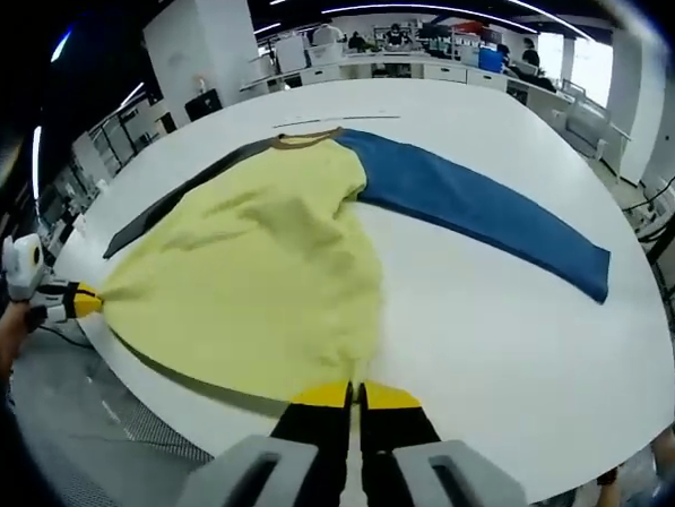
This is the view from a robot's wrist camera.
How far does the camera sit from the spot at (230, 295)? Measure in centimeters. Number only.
17.8

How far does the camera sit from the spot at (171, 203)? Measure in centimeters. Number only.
35.7

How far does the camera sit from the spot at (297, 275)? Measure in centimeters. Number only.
17.8

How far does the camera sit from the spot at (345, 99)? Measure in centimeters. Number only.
58.8

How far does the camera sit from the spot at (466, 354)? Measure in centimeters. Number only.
13.7

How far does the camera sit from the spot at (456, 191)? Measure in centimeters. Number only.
24.3

